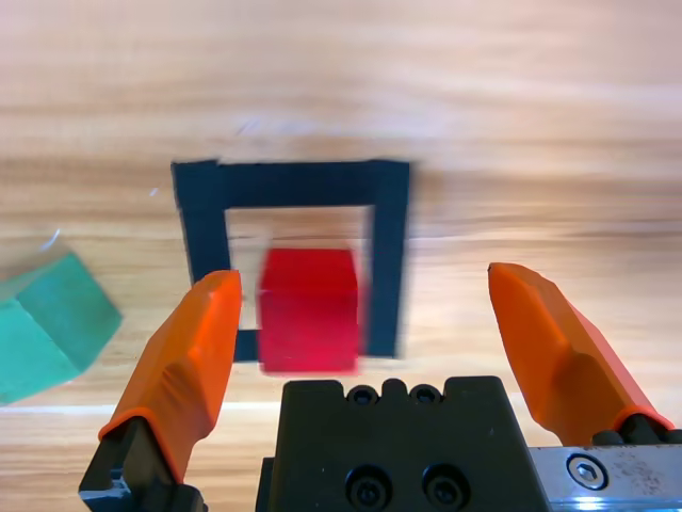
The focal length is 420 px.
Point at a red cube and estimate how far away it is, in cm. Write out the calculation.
Position in the image: (310, 309)
Edge pixels: (259, 311), (357, 311)
Span in the image = 357 − 259 = 98 px
Real span ≈ 3.7 cm
Depth = focal length × real span ÷ span in the image = 420 × 3.7 ÷ 98 = 15.9 cm
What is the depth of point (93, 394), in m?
0.221
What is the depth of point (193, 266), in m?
0.193
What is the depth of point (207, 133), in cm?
17.0
